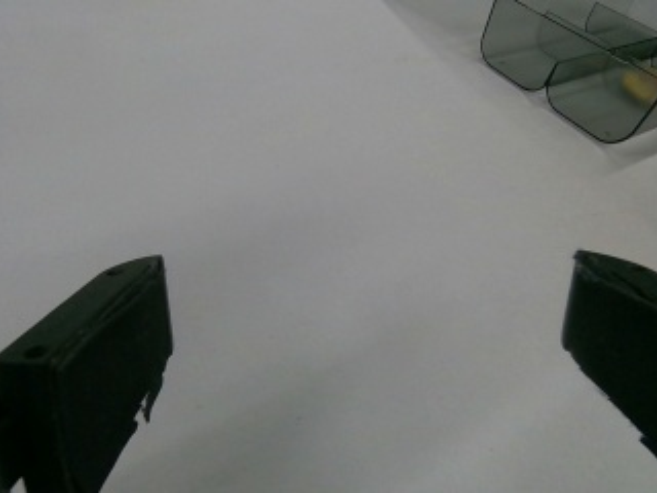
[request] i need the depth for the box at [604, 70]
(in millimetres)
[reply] 245mm
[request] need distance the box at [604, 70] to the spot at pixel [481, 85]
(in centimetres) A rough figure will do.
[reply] 7cm
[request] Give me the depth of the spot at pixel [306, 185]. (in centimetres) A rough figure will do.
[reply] 21cm
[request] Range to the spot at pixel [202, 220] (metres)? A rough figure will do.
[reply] 0.19m
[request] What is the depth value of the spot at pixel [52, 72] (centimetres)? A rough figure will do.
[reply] 25cm
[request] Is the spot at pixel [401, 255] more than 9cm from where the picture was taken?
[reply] yes
